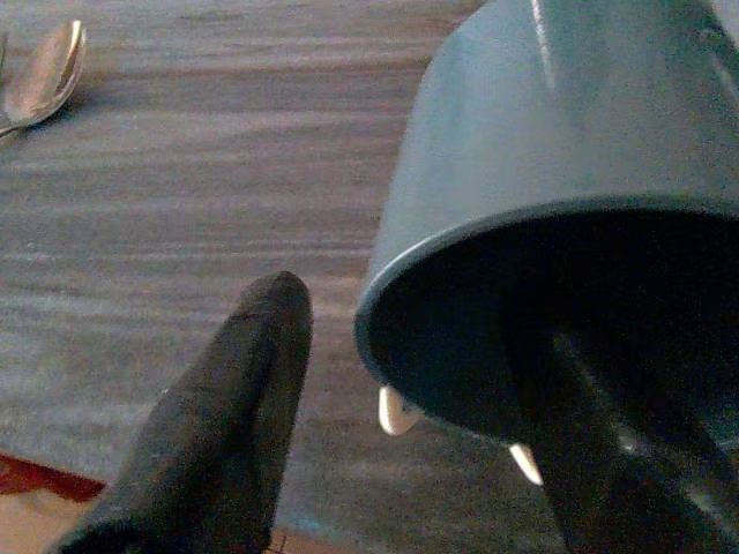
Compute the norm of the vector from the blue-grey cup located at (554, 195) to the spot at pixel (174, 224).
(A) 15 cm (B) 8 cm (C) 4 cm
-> (A)
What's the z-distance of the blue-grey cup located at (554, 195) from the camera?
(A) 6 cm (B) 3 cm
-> (A)
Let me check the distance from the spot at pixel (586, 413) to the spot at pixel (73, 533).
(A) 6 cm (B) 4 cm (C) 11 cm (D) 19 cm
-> (A)
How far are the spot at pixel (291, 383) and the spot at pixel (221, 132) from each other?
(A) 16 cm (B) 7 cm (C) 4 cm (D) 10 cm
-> (A)
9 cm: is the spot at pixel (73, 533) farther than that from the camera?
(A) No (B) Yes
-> (A)
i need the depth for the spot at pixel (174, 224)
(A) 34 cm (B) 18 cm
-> (B)
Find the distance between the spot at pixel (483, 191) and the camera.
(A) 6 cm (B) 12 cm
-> (A)
